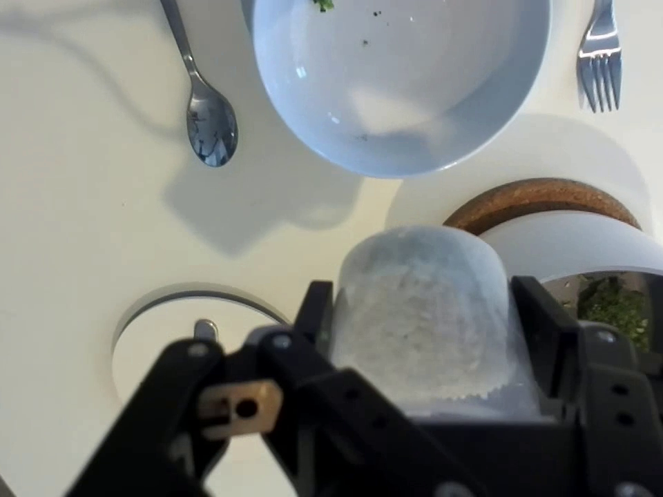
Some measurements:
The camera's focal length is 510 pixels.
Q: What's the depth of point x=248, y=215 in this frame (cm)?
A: 42.8
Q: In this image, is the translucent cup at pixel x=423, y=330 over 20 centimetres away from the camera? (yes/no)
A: no
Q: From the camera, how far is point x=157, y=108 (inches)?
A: 15.5
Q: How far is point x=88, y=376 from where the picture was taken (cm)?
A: 52.3
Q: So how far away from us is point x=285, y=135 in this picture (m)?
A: 0.396
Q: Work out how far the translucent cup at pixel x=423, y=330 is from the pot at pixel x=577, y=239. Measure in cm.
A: 23.7
